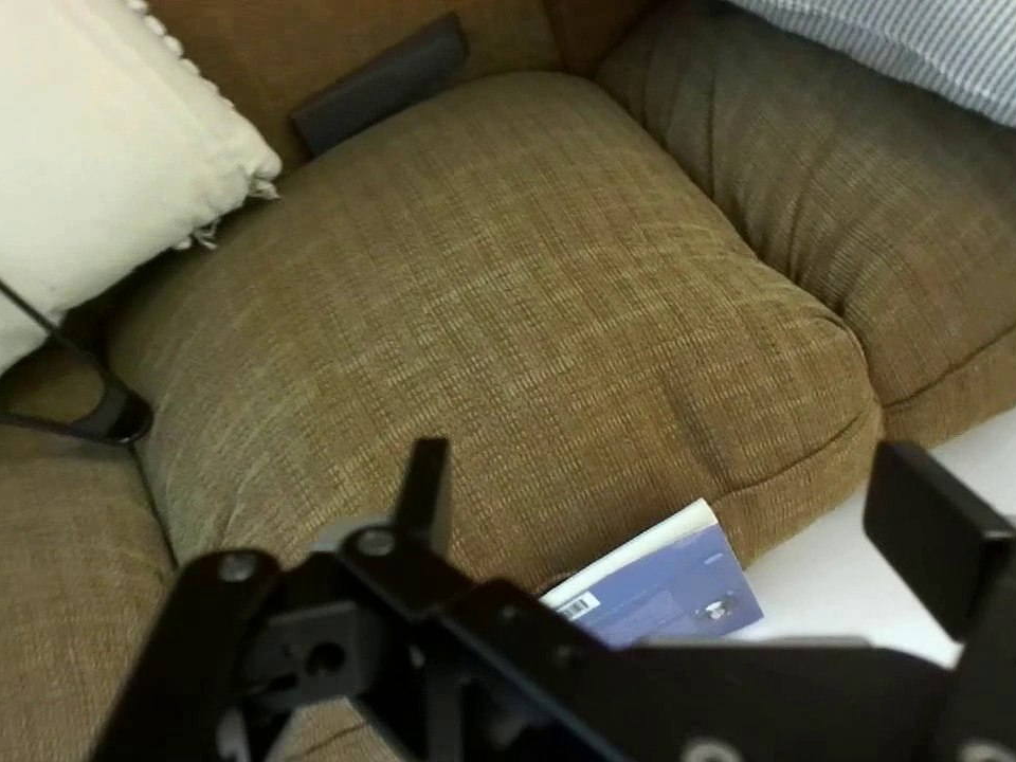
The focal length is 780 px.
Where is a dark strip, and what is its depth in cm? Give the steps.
Position in the image: (383, 85)
Opposite edges: (300, 142), (465, 37)
Span in pixels = sqrt((465 - 300)^2 + (142 - 37)^2) = 196 px
Actual span: about 18.6 cm
Depth = focal length * actual span / span in pixels = 780 * 18.6 / 196 = 74.0 cm
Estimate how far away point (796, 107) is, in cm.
63.6
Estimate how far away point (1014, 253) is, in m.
0.568
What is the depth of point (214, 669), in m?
0.088
